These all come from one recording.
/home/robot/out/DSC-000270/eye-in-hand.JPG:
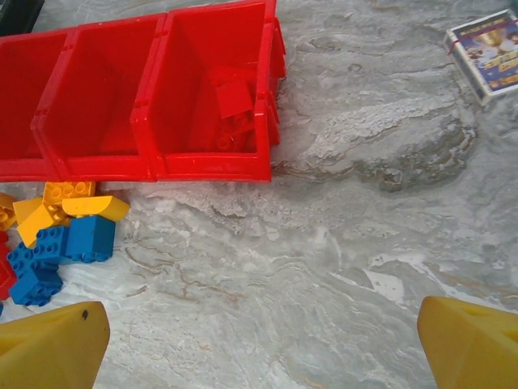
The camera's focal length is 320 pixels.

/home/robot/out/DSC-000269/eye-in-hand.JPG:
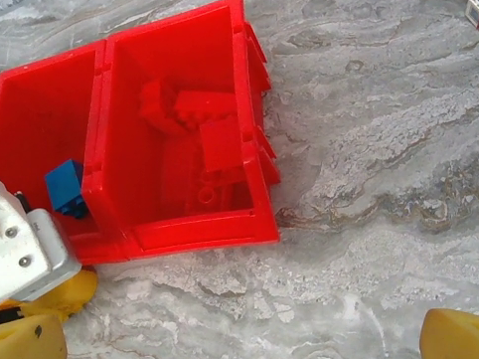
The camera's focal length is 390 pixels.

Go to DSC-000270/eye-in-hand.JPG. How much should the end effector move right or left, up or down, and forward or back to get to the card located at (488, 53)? 218mm right, 66mm up, 257mm forward
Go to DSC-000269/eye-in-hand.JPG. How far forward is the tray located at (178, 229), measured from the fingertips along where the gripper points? 167mm
